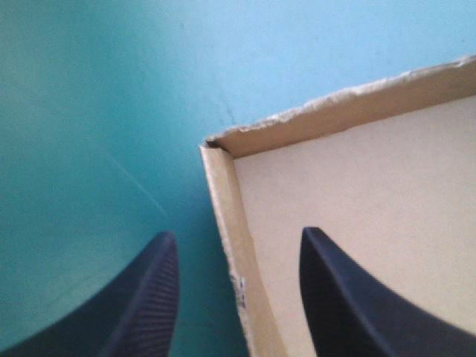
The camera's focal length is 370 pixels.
What is the fingertip distance to the box at pixel (370, 163)? Use millimeters.
Answer:
176
